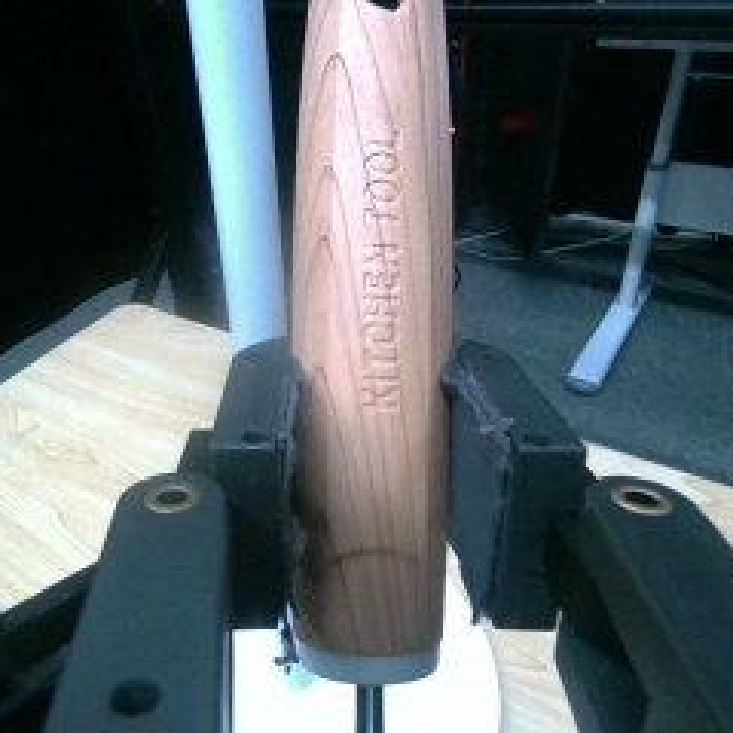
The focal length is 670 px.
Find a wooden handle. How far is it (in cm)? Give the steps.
Position in the image: (371, 215)
Endpoints: (294, 342), (450, 342)
Apparent size = 450 − 294 = 156 px
Physical size ≈ 2.3 cm
Distance from the camera = focal length × physical size / apparent size = 670 × 2.3 / 156 = 9.9 cm
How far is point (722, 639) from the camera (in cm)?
5.3
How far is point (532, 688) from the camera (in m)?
0.351
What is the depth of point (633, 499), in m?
0.073
